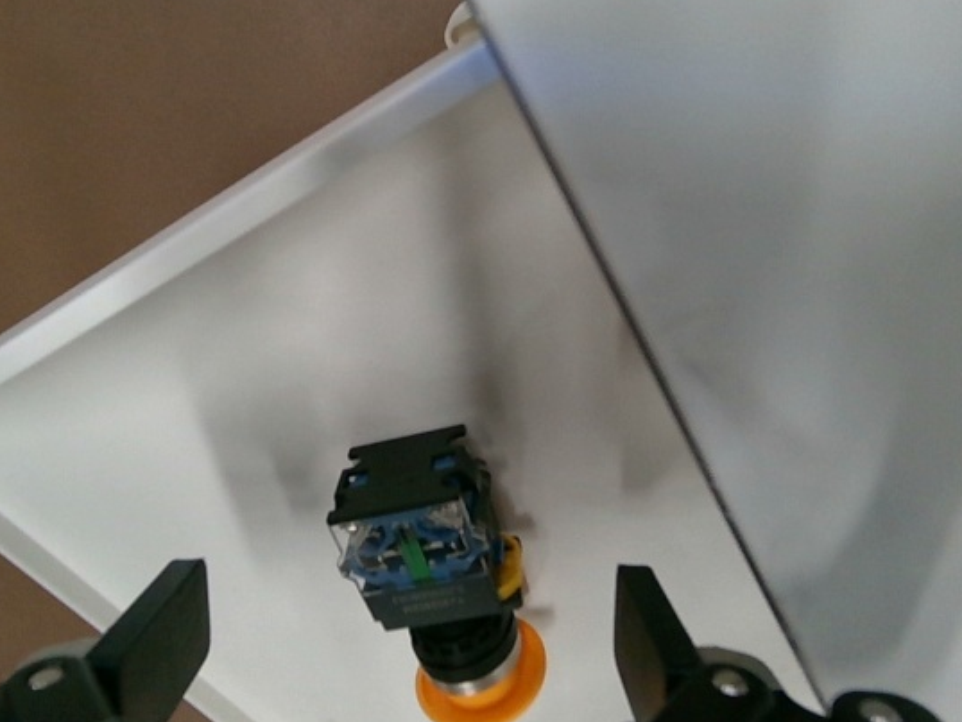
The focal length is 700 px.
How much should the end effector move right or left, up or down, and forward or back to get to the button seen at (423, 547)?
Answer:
right: 2 mm, up: 8 mm and forward: 0 mm
